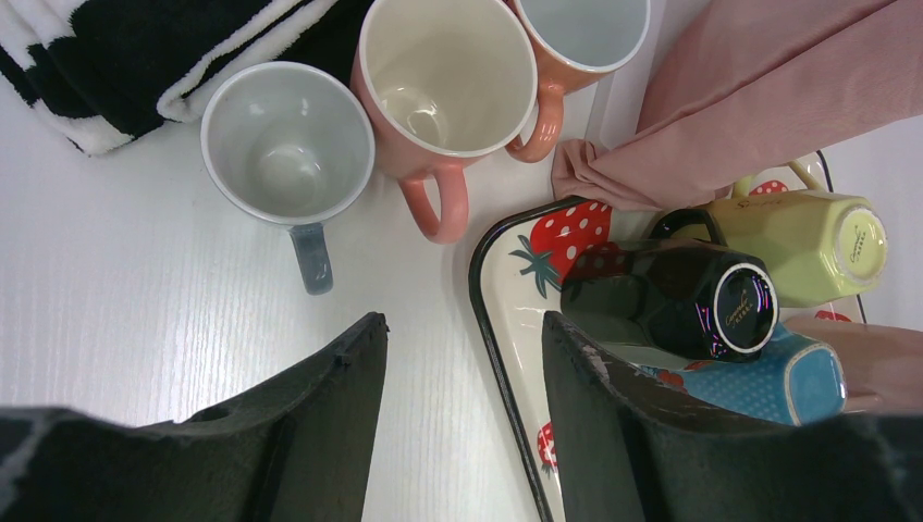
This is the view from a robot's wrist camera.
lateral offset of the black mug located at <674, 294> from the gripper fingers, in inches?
right by 4.3 in

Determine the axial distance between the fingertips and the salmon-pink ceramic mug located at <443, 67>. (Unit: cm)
17.4 cm

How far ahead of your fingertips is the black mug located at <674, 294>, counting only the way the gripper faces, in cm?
6.2 cm

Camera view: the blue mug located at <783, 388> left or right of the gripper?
right

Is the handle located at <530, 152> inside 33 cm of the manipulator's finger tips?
yes

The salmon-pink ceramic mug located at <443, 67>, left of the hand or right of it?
left

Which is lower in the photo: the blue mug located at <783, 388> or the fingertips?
the blue mug located at <783, 388>

